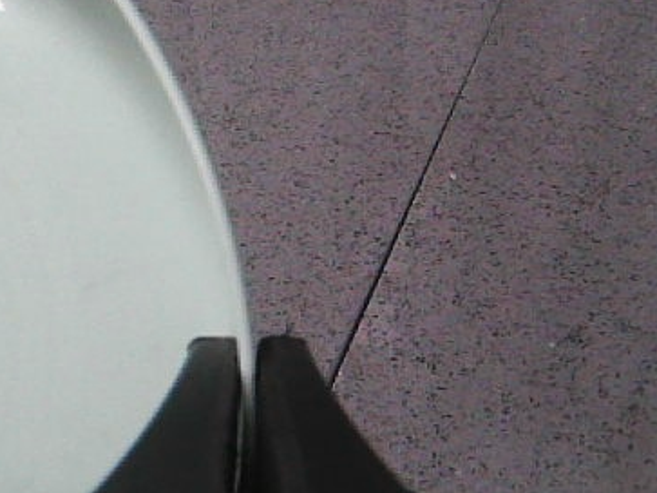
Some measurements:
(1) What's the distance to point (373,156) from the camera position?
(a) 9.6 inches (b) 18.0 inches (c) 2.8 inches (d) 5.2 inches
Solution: (b)
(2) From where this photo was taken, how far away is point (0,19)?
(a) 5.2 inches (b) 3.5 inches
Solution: (a)
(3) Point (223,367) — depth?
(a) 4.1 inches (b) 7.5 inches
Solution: (a)
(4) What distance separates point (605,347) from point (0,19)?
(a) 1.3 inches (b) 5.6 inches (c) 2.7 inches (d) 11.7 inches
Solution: (d)
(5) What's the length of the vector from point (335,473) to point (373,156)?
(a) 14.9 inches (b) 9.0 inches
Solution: (a)
